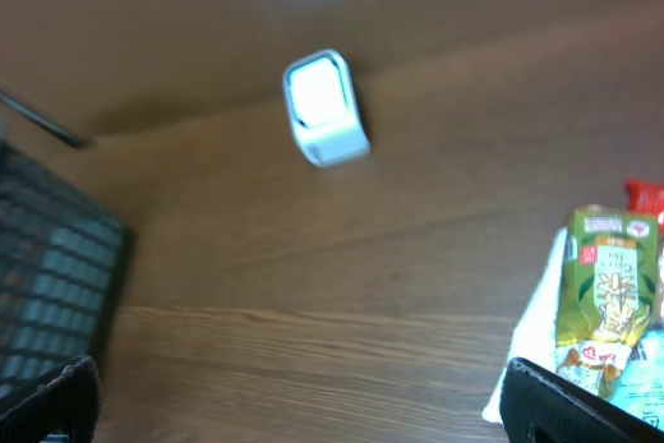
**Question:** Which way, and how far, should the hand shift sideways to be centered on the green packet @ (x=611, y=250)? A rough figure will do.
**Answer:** Right 24 centimetres.

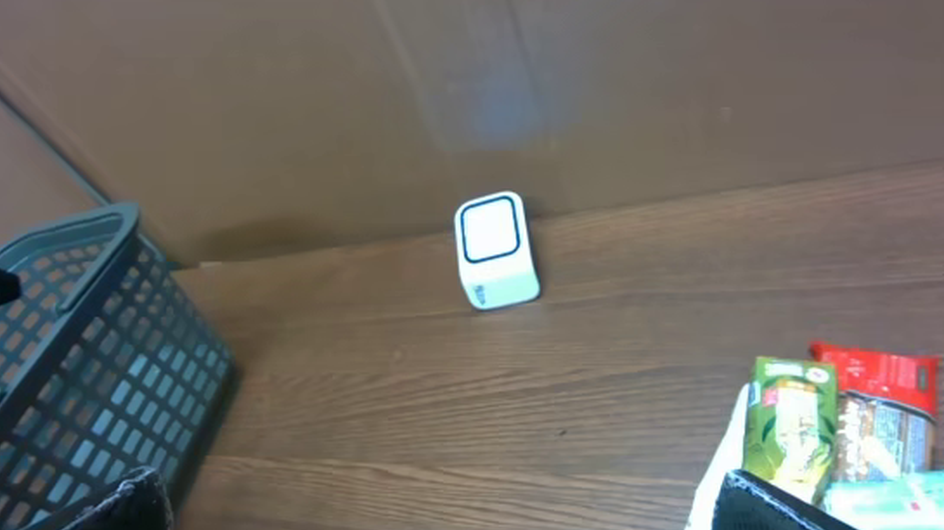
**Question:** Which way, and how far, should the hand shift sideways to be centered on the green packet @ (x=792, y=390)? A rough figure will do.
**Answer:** Right 27 centimetres.

